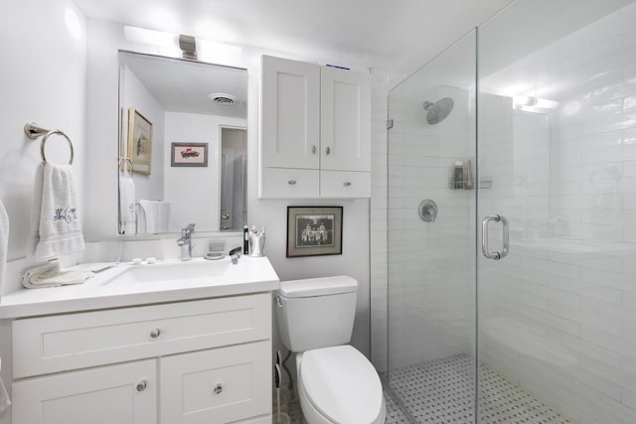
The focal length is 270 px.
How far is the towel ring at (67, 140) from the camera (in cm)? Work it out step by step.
Endpoints: (47, 131), (47, 162)
Actual span ≈ 12.1 cm
Span in pixels = 162 − 131 = 31 px
Depth = focal length × actual span ÷ span in pixels = 270 × 12.1 ÷ 31 = 105.4 cm
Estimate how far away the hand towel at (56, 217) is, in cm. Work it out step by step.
Endpoints: (59, 164), (59, 257)
Actual span ≈ 36.5 cm
Span in pixels = 257 − 164 = 93 px
Depth = focal length × actual span ÷ span in pixels = 270 × 36.5 ÷ 93 = 106.0 cm
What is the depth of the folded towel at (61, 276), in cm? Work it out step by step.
Endpoints: (21, 282), (94, 273)
Actual span ≈ 29.4 cm
Span in pixels = √((94 − 21)² + (282 − 273)²) = 74 px
Depth = focal length × actual span ÷ span in pixels = 270 × 29.4 ÷ 74 = 107.3 cm
